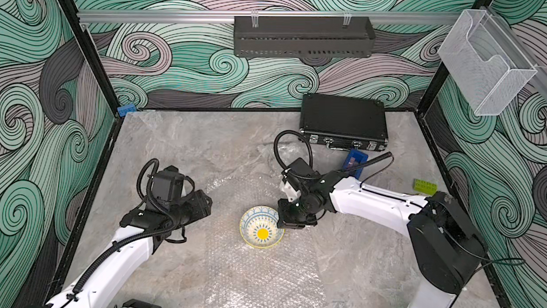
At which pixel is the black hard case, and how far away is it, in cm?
(340, 119), 115.8 cm
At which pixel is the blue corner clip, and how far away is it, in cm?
(122, 111), 124.4 cm
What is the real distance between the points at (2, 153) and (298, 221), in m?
0.699
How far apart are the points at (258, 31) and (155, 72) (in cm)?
42.9
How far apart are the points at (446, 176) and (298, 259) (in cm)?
63.4
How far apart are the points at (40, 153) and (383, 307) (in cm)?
96.6
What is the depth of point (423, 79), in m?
1.178
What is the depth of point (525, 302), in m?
0.804
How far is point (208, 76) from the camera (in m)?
1.177
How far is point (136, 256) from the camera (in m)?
0.540
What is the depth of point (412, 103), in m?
1.269
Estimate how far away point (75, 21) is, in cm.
96.5
